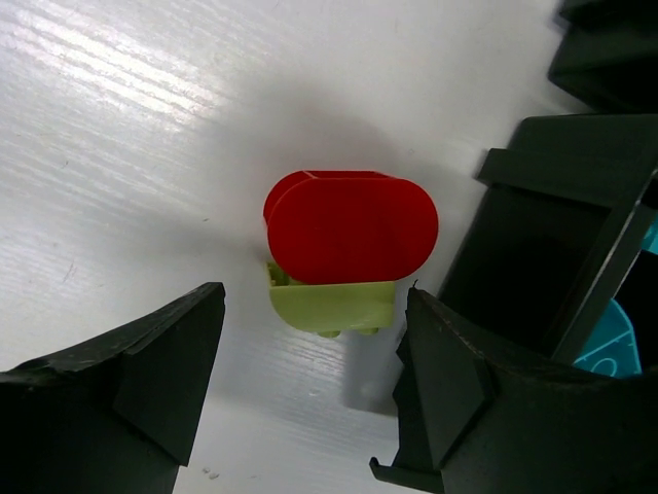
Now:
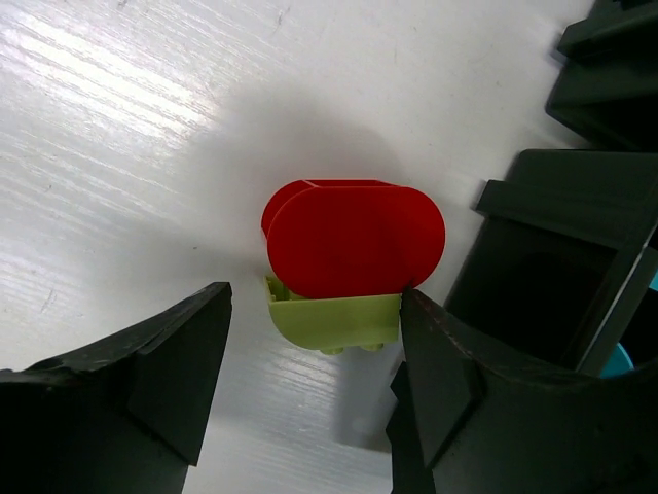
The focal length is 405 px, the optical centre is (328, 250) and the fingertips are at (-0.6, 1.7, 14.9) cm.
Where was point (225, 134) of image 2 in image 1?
[231, 109]
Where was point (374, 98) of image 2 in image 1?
[376, 70]
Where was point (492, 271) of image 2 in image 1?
[493, 238]
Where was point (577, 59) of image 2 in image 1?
[579, 23]
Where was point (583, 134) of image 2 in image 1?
[584, 99]
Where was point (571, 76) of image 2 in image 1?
[573, 42]
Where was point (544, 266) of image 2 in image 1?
[542, 229]
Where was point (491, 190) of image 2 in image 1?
[493, 159]
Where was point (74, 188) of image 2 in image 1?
[89, 164]
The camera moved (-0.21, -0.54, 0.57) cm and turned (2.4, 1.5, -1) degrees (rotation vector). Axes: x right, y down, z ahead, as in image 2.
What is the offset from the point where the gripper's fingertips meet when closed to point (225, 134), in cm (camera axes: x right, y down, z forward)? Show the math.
In image 1: (231, 109)
Lens distortion: small
With the camera's turn undone = (231, 109) rotated by (-2.4, -1.5, 1) degrees = (223, 125)
Parallax in y = 125 - 134 = -9 px, too small to triangulate
Estimated depth ~ 14.9 cm
Right of the camera = (x - centre x) * depth / focal length = (225 - 328) * 14.9 / 405 = -3.8 cm
Down from the camera = (y - centre y) * depth / focal length = (134 - 250) * 14.9 / 405 = -4.3 cm
From the fingertips = (right, down, depth) - fingertips = (-3.8, -4.3, 14.9) - (-0.6, 1.7, 14.9) = (-3.2, -6.0, 0.0) cm
Is that point where the fingertips would close? no
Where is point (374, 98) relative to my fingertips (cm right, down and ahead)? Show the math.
In image 1: (376, 70)
Lens distortion: small
With the camera's turn undone = (376, 70) rotated by (-2.4, -1.5, 1) degrees = (367, 91)
Parallax in x = 367 - 374 = -7 px, too small to triangulate
Estimated depth ~ 15.8 cm
Right of the camera = (x - centre x) * depth / focal length = (374 - 328) * 15.8 / 405 = 1.8 cm
Down from the camera = (y - centre y) * depth / focal length = (98 - 250) * 15.8 / 405 = -5.9 cm
From the fingertips = (right, down, depth) - fingertips = (1.8, -5.9, 15.8) - (-0.6, 1.7, 14.9) = (2.4, -7.6, 0.9) cm
Is that point where the fingertips would close? no
